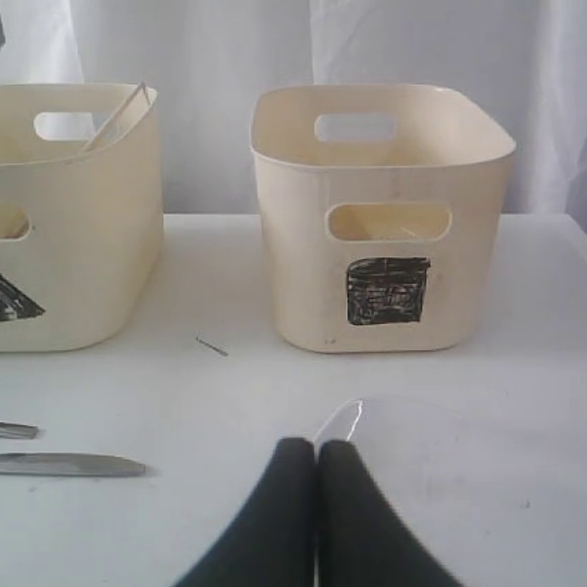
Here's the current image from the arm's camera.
Give me the fingertip distance to the circle bin near (380, 227). Tell me briefly. -> Measured at the fingertips, my distance to the circle bin near (380, 227) is 40.6 centimeters.
